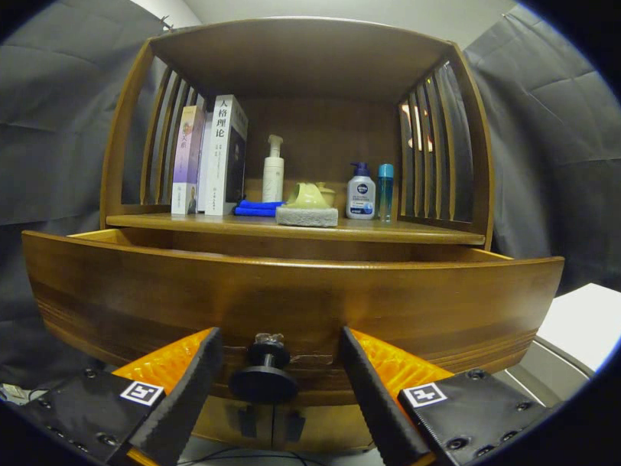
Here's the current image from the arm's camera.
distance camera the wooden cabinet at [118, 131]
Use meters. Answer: 0.260 meters
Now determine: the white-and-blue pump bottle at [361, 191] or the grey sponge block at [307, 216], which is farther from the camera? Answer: the white-and-blue pump bottle
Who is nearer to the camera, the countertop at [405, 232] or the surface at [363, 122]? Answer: the countertop at [405, 232]
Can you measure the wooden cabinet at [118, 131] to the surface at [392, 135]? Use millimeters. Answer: 622 millimeters
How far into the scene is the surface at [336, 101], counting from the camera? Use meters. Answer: 0.592 meters
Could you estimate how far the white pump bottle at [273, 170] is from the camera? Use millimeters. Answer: 502 millimeters
